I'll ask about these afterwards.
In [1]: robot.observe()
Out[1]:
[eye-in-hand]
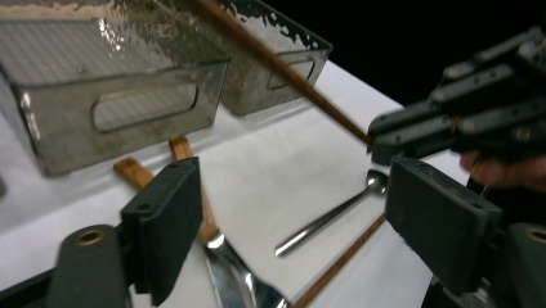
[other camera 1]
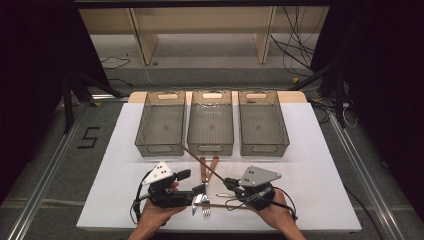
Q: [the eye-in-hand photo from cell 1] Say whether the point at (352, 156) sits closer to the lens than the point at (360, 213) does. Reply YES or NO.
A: NO
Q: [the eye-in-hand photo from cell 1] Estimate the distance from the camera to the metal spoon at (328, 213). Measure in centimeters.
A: 25.3 centimeters
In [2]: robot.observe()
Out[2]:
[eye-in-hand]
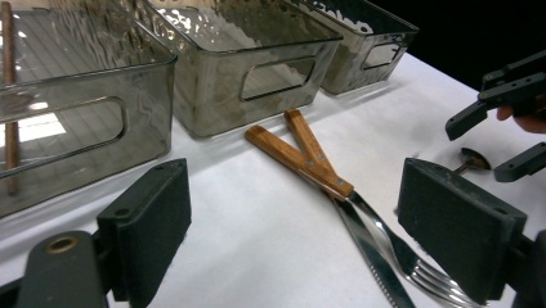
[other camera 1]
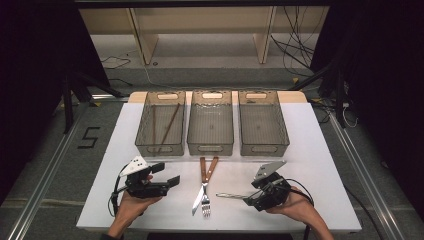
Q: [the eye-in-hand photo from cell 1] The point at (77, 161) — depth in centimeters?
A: 19.9 centimeters
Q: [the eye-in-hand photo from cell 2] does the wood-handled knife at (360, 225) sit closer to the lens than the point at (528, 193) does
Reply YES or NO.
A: YES
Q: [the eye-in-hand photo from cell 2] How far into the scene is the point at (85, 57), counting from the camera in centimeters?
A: 26.3 centimeters
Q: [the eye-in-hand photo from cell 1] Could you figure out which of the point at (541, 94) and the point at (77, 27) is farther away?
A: the point at (77, 27)
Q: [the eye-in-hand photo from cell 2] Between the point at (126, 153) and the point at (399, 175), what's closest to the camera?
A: the point at (126, 153)
